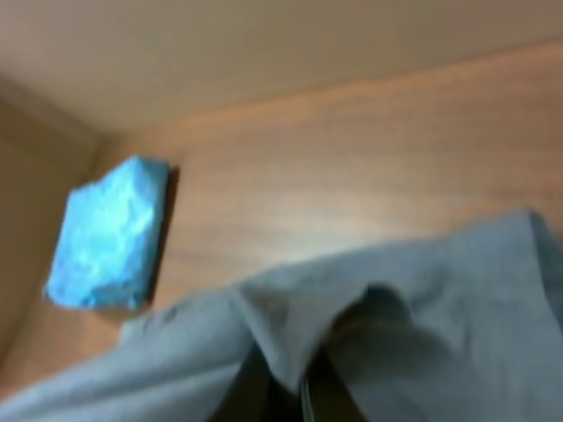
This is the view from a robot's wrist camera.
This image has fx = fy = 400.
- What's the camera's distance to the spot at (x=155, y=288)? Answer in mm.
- 543 mm or so.
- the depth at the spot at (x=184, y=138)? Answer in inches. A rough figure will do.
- About 26 in from the camera.
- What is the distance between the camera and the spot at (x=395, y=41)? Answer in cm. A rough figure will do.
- I'd say 36 cm.
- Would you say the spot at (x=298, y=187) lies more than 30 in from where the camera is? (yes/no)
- no
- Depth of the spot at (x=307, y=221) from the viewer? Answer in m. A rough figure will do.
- Close to 0.41 m.
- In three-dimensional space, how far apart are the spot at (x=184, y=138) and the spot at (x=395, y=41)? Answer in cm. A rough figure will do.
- approx 40 cm
